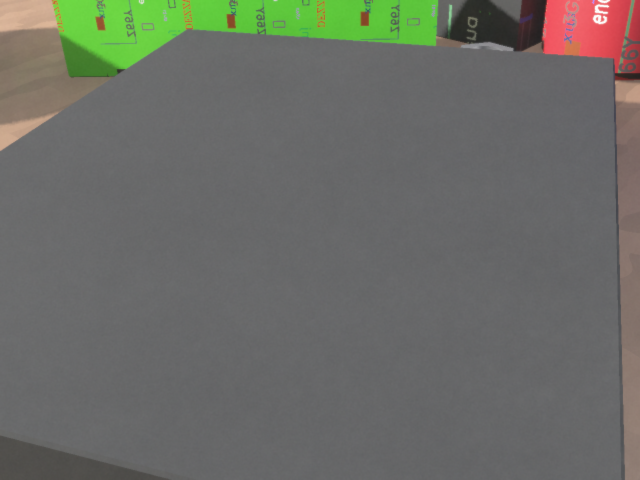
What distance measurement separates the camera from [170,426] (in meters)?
0.144

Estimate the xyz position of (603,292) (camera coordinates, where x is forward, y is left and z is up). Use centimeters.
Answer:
(17.6, -6.8, -1.3)

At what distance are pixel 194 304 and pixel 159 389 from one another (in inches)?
1.13

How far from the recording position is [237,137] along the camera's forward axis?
25.7 centimetres

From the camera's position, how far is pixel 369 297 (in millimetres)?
177

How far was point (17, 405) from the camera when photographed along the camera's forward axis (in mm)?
150

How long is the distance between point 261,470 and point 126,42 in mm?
297

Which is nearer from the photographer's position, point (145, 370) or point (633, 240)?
point (145, 370)

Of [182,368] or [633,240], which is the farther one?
[633,240]

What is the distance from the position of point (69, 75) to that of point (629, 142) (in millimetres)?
278

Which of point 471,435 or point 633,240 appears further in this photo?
point 633,240

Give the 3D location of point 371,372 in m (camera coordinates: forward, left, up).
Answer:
(0.155, -0.011, -0.028)

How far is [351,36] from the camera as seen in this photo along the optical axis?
14.62 inches

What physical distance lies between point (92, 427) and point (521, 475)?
0.082 meters

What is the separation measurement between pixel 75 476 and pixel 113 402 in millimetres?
16

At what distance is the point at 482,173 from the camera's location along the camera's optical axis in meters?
0.228

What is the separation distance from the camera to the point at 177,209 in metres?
0.216

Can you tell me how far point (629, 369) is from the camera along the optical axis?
0.629 ft

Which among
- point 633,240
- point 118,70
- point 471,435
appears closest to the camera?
point 471,435

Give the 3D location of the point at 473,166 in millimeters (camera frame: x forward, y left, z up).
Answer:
(232, -48, 23)

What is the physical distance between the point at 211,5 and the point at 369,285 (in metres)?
0.235

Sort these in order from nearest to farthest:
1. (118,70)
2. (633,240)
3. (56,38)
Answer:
(633,240), (118,70), (56,38)

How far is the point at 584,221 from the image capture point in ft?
0.665
